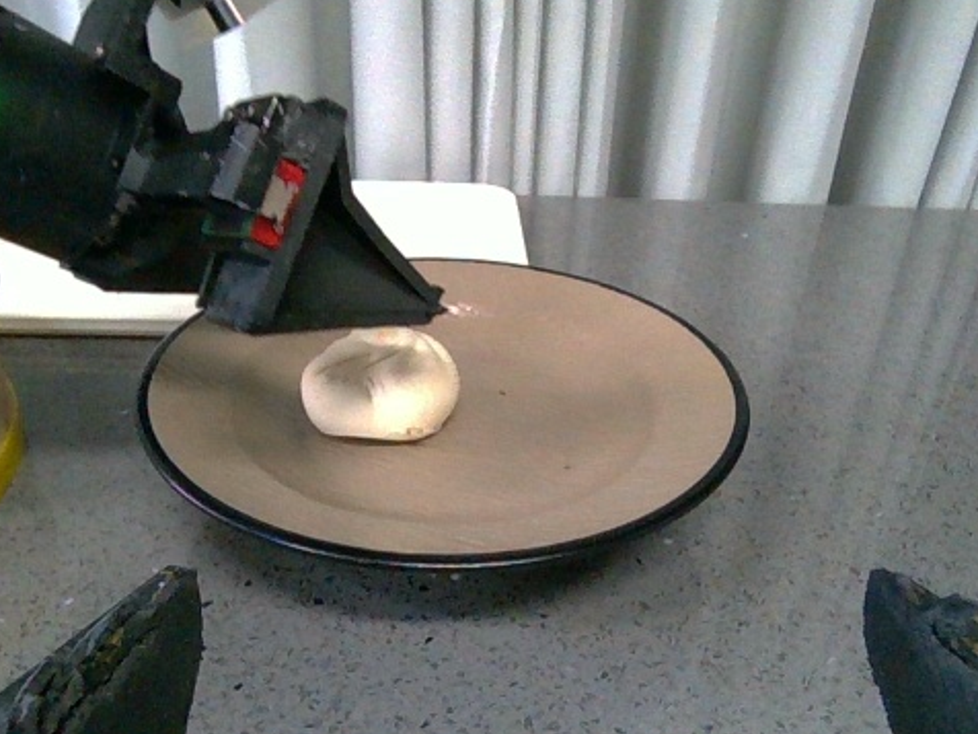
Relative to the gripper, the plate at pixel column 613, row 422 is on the right.
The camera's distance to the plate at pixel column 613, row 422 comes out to 32 centimeters.
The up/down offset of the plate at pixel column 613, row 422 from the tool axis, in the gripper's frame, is 9 centimeters down.
